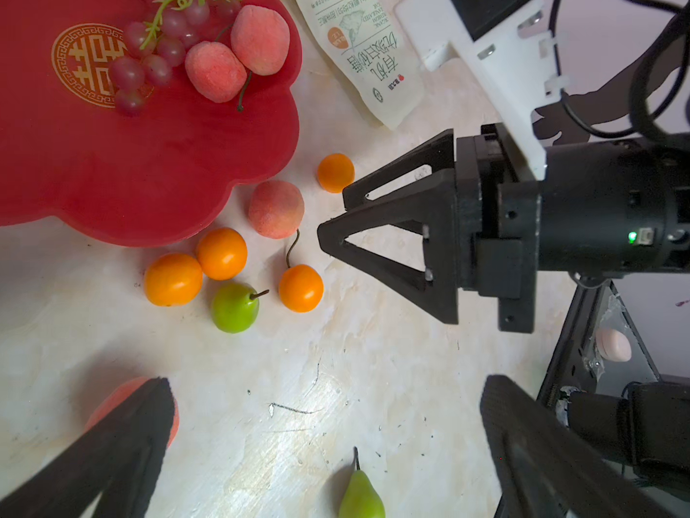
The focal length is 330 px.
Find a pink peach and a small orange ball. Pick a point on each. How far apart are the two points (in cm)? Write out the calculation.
Pink peach: pixel (259, 30), depth ≈ 22.3 cm
Small orange ball: pixel (219, 252), depth ≈ 21.0 cm
Offset across the image ≈ 14.1 cm
Depth offset = 22.3 - 21.0 = 1.3 cm
Straight-line distance = √(offset across the image² + depth offset²) = √(14.1² + 1.3²) = 14.2 cm
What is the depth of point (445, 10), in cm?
13.2
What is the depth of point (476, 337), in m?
0.367
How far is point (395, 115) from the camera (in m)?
0.365
